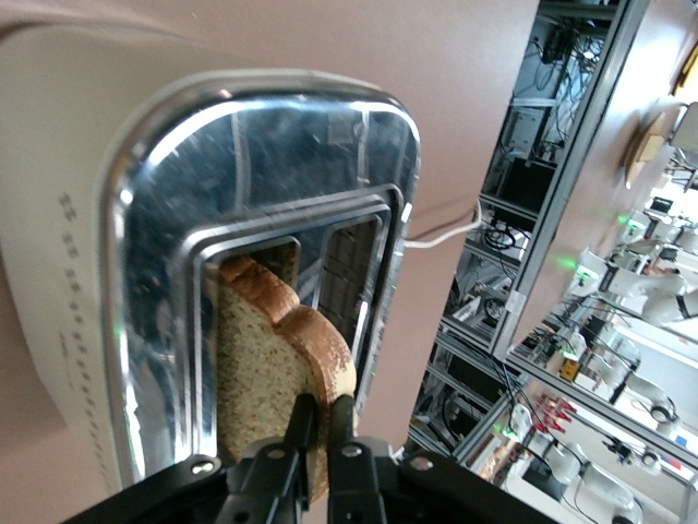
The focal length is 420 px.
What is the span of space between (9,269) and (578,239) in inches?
64.56

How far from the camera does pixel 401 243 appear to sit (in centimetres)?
21.6

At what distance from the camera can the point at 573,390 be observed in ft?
4.84

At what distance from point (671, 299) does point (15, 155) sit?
78.20 inches

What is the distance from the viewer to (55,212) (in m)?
0.14

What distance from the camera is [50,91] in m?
0.15

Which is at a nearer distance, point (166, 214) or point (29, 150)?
point (166, 214)

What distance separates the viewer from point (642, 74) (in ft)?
3.89

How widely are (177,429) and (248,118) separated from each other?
112 millimetres

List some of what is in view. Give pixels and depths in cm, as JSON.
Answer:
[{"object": "toaster", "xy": [65, 272], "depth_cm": 14.4}, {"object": "bread", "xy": [263, 371], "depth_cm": 15.8}]

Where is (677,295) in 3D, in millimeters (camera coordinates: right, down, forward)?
(1237, 120, 1585)

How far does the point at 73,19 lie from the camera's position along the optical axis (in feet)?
0.75

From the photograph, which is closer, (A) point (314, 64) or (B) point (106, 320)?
(B) point (106, 320)

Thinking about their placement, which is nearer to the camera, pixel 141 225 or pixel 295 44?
pixel 141 225

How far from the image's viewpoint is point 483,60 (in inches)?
21.06

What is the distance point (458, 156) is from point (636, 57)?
2.695 ft

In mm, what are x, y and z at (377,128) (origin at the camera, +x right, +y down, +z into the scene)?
(10, -53, 165)

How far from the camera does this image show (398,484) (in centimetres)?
10.9
